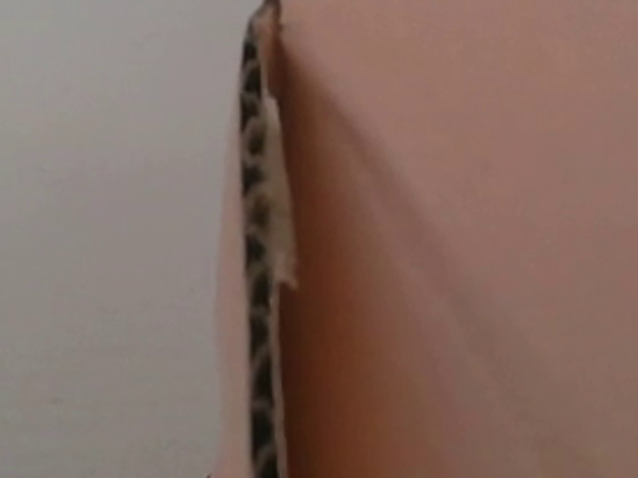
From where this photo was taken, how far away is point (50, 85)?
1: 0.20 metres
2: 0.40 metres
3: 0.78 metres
1
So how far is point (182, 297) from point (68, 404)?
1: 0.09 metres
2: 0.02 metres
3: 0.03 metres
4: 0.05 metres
3
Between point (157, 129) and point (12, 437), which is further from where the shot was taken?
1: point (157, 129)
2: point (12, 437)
1
